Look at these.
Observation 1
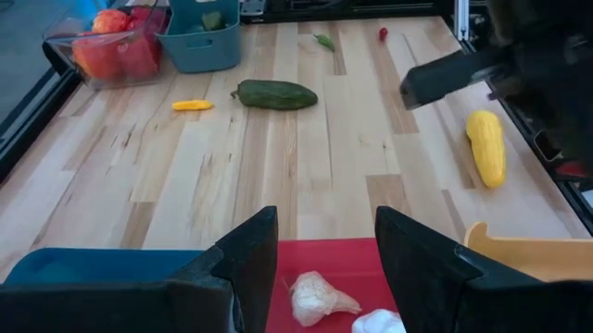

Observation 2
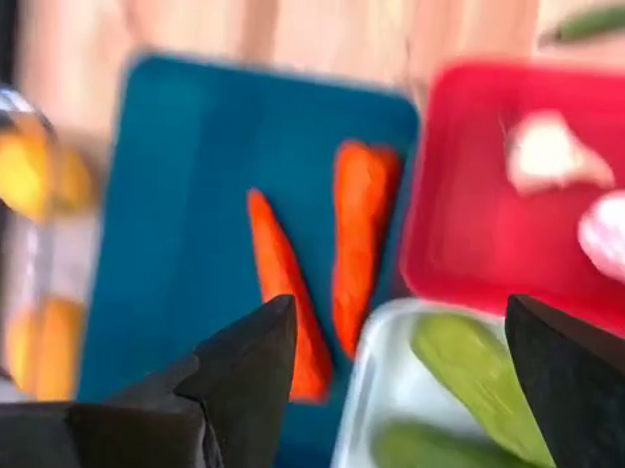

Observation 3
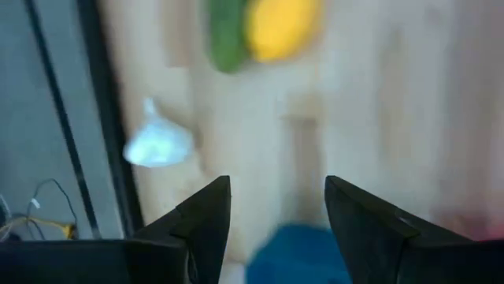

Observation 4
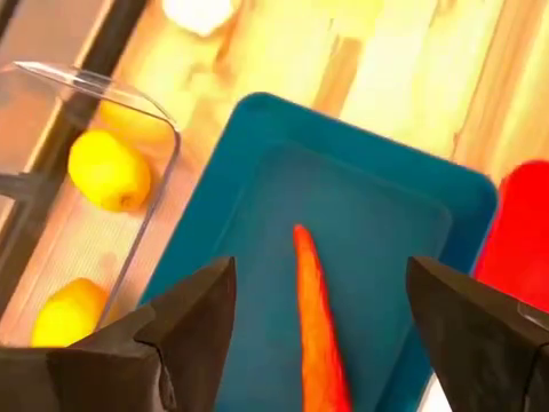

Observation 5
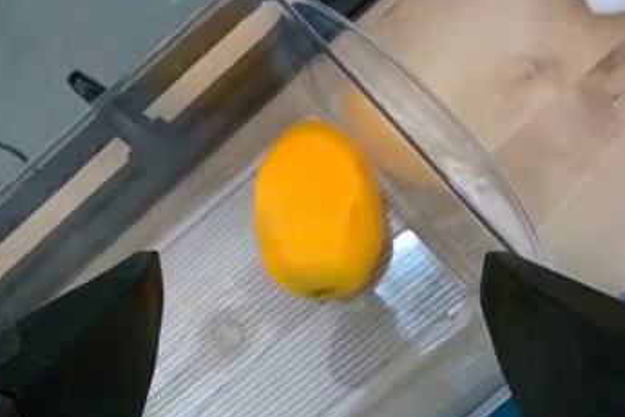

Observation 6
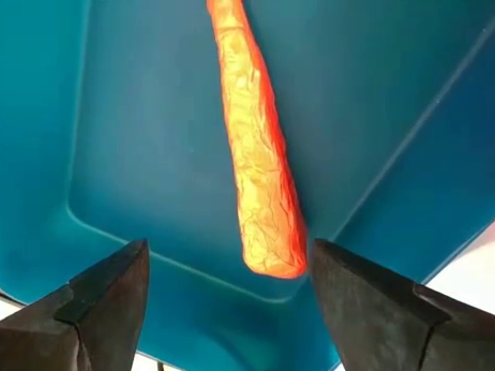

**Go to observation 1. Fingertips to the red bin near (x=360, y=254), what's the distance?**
roughly 7.1 in

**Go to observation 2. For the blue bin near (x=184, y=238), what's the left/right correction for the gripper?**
5.8 in to the left

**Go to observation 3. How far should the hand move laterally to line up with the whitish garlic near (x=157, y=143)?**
4.0 in to the left

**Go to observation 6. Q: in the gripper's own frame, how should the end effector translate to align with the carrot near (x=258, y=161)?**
0.7 in to the right, then 0.6 in up

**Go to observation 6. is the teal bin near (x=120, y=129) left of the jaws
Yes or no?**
yes

